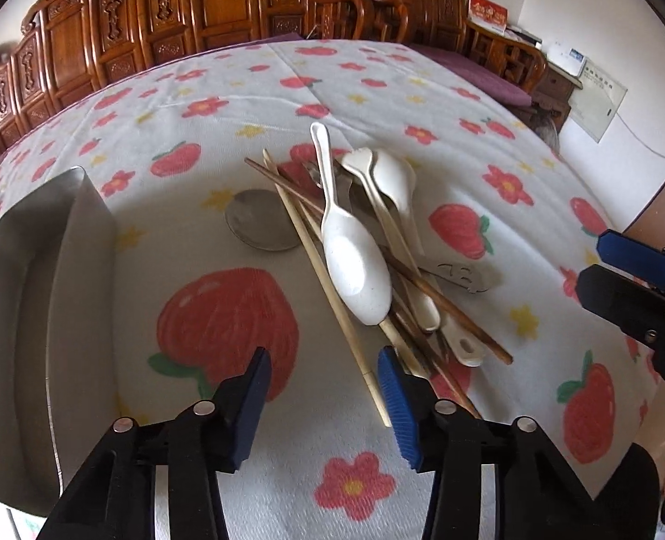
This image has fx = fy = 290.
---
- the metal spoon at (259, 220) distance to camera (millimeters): 175
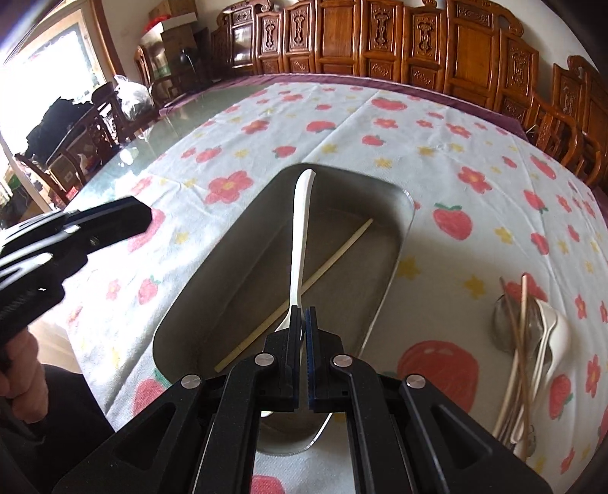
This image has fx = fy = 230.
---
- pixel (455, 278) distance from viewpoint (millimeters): 181
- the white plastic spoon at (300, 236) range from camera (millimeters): 142
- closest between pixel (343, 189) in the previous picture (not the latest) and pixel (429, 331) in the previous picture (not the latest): pixel (429, 331) in the previous picture (not the latest)
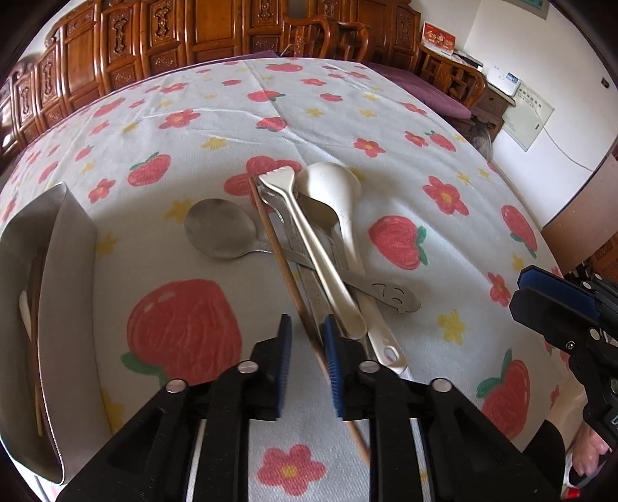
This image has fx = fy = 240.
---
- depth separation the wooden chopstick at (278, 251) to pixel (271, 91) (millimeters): 137
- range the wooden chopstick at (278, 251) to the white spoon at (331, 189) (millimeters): 57
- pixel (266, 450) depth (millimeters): 97
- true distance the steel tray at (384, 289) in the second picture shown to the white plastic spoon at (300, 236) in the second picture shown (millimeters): 91
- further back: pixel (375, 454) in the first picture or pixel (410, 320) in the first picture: pixel (410, 320) in the first picture
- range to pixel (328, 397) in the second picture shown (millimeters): 67
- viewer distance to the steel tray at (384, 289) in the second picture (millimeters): 186
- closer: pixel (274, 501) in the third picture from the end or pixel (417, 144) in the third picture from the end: pixel (274, 501) in the third picture from the end
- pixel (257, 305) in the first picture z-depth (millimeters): 145
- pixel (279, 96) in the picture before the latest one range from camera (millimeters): 496
